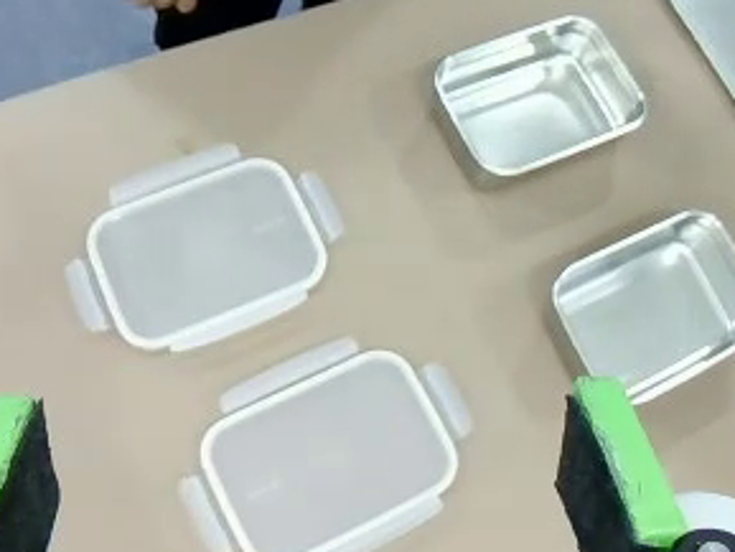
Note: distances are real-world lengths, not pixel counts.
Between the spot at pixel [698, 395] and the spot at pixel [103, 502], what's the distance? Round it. The distance is about 52 cm.
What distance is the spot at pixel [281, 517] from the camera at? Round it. Roughly 71 cm.
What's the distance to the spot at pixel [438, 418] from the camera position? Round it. Depth: 76 cm.
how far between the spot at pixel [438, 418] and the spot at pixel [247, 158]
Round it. Close to 28 cm.
